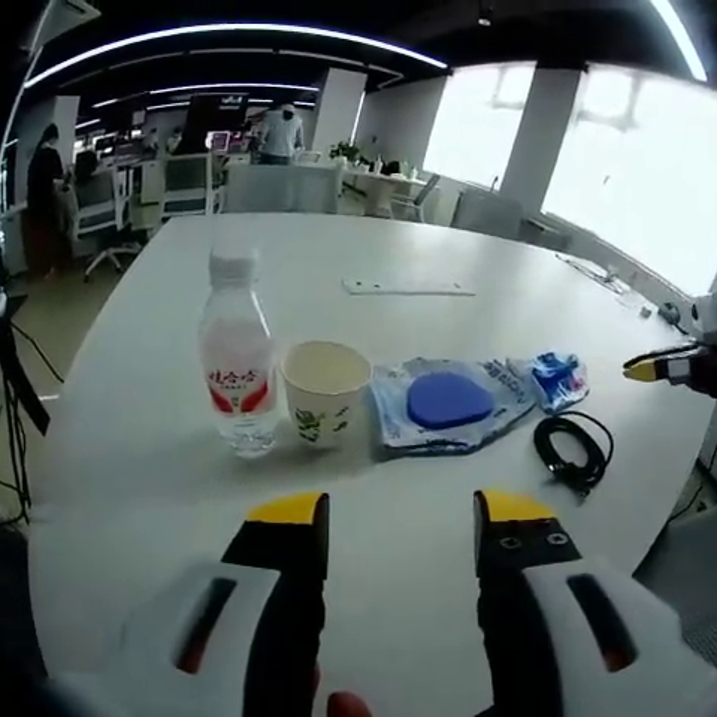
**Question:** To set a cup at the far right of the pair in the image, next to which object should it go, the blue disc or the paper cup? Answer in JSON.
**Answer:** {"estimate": "the blue disc"}

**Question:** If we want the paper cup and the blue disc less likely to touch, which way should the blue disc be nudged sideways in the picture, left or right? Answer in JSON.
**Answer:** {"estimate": "right"}

